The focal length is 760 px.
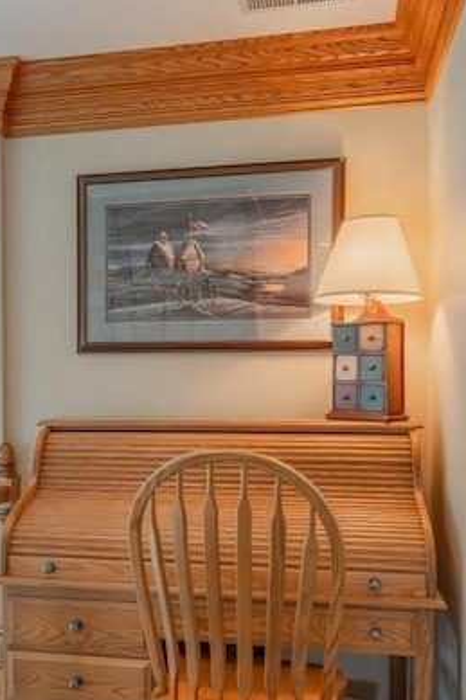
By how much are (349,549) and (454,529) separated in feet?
1.21

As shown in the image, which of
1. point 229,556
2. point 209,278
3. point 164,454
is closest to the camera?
point 229,556

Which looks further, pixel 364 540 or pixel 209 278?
pixel 209 278

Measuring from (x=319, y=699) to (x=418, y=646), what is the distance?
1.11ft

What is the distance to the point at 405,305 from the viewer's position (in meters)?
2.79

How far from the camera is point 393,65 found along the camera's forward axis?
2.70 m

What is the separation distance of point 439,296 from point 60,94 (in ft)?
5.07

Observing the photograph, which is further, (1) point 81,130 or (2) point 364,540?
(1) point 81,130

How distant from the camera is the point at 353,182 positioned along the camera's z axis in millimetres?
2762

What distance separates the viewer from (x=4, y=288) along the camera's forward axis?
9.35 ft

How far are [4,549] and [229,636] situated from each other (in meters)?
0.67

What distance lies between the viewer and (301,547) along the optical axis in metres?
2.05

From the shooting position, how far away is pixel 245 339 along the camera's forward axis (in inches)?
108

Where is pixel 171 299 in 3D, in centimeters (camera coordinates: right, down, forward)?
(-23, -18, 279)

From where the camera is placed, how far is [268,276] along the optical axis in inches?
108

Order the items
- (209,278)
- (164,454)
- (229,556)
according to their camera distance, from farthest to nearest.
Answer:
(209,278) → (164,454) → (229,556)

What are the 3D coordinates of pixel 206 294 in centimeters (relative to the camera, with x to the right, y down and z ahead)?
(-11, -19, 277)

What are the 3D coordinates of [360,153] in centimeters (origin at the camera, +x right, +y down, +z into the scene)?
(43, -67, 276)

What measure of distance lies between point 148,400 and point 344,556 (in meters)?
1.23

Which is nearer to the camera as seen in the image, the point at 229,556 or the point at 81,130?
the point at 229,556

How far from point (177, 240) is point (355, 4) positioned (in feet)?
3.07

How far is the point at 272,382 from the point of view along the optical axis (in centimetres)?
274

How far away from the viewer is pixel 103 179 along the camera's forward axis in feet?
9.28
